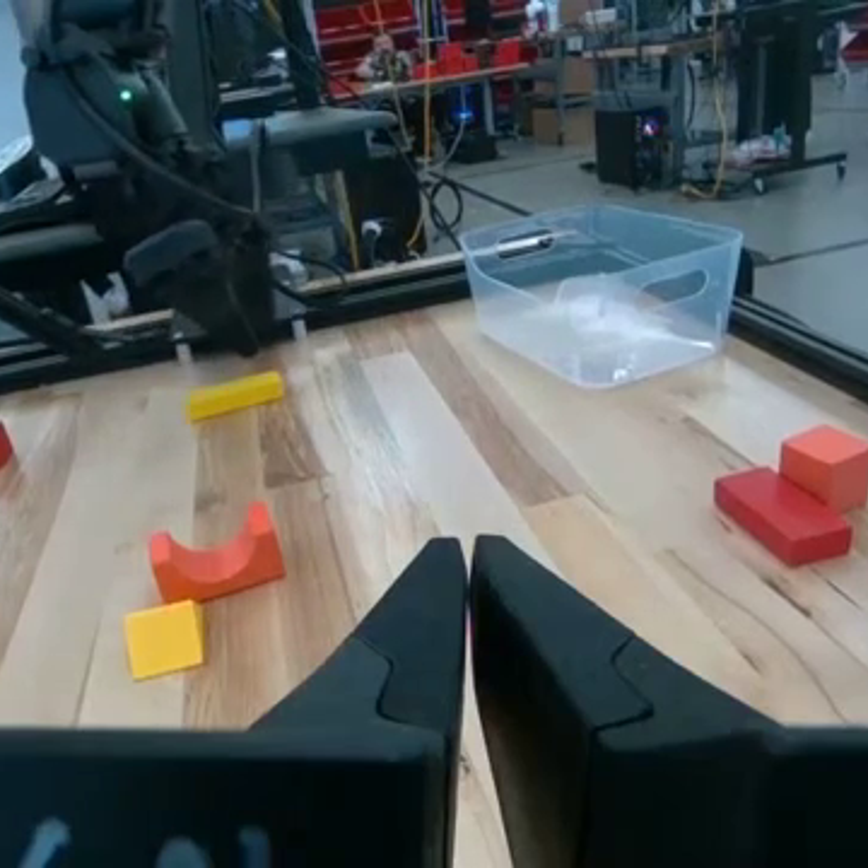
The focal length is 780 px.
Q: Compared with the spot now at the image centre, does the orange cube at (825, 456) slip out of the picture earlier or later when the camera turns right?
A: later
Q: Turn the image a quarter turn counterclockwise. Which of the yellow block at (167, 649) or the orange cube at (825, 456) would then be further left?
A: the orange cube
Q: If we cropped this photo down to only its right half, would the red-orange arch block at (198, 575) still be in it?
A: no
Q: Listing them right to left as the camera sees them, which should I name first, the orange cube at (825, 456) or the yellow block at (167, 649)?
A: the orange cube
